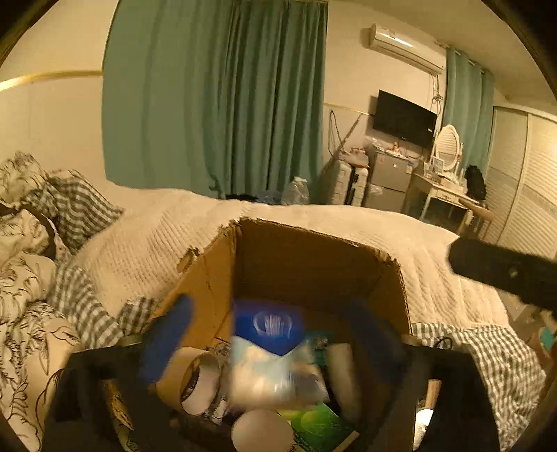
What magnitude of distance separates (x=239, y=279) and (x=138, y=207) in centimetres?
39.2

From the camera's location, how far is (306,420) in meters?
0.14

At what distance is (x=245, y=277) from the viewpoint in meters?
0.32

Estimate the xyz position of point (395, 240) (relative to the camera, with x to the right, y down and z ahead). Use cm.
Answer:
(27.2, 0.5, 41.4)

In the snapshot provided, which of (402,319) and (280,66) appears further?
(280,66)

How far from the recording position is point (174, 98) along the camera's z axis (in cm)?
98.2

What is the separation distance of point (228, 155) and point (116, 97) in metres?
1.53

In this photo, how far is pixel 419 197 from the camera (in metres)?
1.71

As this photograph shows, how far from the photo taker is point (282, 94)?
1733 mm

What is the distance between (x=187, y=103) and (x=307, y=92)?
1.16 m

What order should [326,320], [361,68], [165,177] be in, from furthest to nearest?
[361,68] > [165,177] > [326,320]

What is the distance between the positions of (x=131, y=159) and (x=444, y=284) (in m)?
1.22

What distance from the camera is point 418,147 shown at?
5.536 ft

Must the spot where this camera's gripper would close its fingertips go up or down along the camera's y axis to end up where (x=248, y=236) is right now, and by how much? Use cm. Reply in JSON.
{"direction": "up", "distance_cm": 3.6}

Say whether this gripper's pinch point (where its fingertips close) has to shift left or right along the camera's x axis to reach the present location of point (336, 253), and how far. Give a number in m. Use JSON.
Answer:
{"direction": "right", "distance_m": 0.082}

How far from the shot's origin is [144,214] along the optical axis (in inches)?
18.72

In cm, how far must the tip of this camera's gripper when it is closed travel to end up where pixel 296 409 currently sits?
12.7

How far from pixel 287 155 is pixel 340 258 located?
1962 millimetres

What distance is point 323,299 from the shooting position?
0.30 m

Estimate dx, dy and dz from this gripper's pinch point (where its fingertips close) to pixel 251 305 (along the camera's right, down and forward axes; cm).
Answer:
(-3.1, 7.2, 19.8)

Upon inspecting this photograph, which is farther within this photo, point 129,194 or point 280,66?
point 280,66

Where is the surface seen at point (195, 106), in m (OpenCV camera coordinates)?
(-0.523, -0.913, 1.227)

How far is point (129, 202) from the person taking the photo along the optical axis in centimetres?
51.6

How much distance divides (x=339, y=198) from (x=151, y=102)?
5.093ft

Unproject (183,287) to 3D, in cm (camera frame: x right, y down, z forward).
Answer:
(-8.4, 4.7, 19.0)

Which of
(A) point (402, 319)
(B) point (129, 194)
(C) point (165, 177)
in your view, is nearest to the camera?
(A) point (402, 319)
